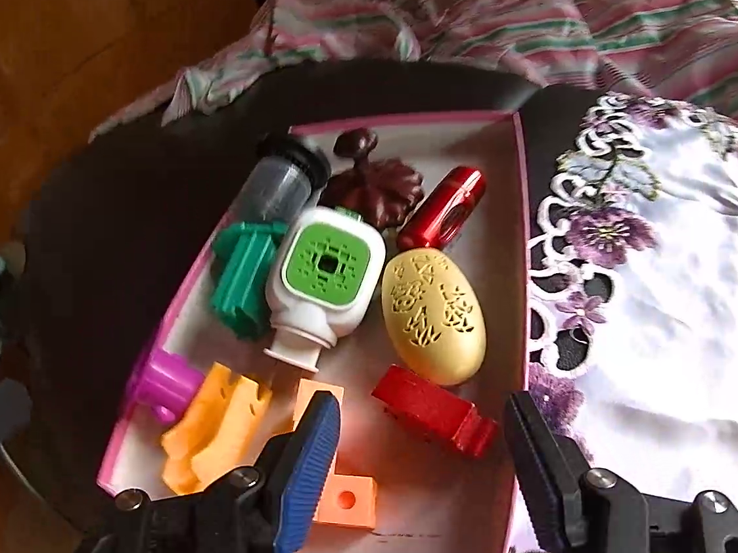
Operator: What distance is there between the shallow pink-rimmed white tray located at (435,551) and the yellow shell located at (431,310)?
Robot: I'd say 102 millimeters.
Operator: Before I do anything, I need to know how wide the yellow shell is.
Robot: Close to 43 millimeters.
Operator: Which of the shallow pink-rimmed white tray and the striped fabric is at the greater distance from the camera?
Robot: The striped fabric, I'd say.
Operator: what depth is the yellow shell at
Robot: Somewhere near 174 millimeters.
